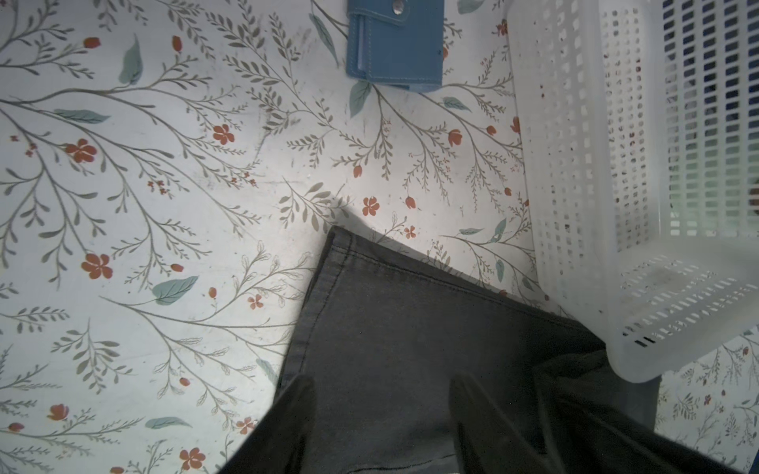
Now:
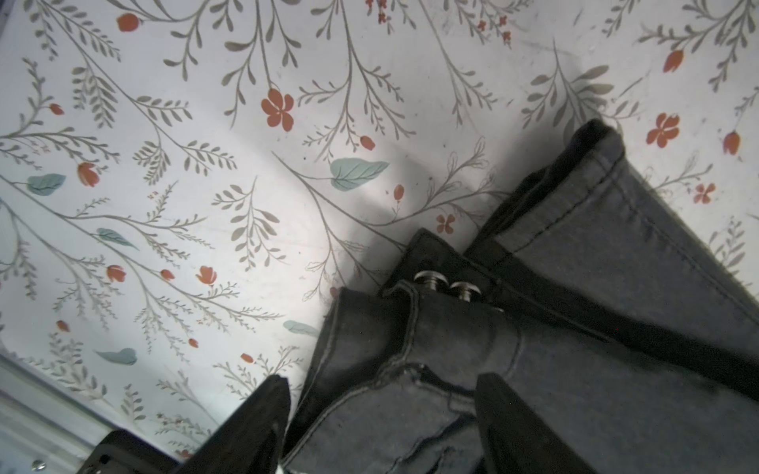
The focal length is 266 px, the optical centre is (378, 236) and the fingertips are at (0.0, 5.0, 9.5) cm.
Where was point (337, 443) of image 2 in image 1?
out of view
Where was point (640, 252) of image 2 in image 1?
[391, 286]
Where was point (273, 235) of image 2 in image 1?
[116, 356]
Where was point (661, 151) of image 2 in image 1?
[374, 217]
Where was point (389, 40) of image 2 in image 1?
[173, 202]
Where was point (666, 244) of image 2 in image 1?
[406, 275]
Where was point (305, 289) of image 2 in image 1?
[157, 388]
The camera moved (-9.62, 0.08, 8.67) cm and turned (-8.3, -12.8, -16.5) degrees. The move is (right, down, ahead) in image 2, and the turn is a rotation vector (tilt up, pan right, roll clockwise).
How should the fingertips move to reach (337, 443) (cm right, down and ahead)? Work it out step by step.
Same point in image 1: out of view, so can't triangulate
Depth by eye ≈ 13.5 cm
Right of the camera ≈ -2.1 cm
Down from the camera ≈ 9.9 cm
From the fingertips = (right, down, depth) - fingertips = (-2.1, 9.9, 13.5) - (0.0, 5.0, 9.5) = (-2.1, 4.9, 4.0) cm
If I closed now, would that point be between the fingertips? no
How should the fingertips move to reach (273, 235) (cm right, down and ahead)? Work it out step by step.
Same point in image 1: (116, 356)
Lens distortion: small
Without the rotation = (116, 356) rotated by (8.3, 12.8, 16.5) degrees = (206, 242)
Disparity in x = 206 - 273 = -67 px
Pixels from centre = 206 - 378 = -172 px
Depth = (focal length · move right - pixels from centre · move ahead) / disparity = (266 · (-9.62) - (-172) · 8.67) / (-67) = (-2558.92 - (-1491.24)) / (-67) = -1067.68 / (-67) = 15.9 cm
Right of the camera = (x - centre x) · depth / focal length = (273 - 378) · 15.9 / 266 = -6.3 cm
Down from the camera = (y - centre y) · depth / focal length = (235 - 236) · 15.9 / 266 = -0.1 cm
From the fingertips = (right, down, depth) - fingertips = (-6.3, -0.1, 15.9) - (0.0, 5.0, 9.5) = (-6.3, -5.1, 6.4) cm
If I closed now, would that point be between the fingertips? no
